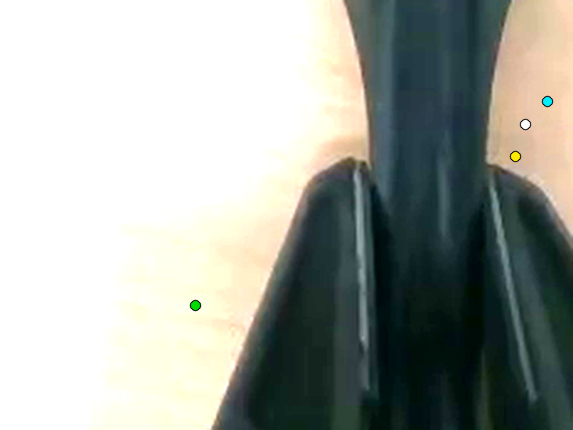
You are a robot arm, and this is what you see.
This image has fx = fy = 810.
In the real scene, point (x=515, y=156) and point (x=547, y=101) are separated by 1.2cm, point to point.
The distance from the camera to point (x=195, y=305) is 13.0cm.
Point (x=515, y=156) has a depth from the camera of 13.4cm.
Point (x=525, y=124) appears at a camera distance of 13.6cm.
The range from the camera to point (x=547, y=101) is 13.8cm.
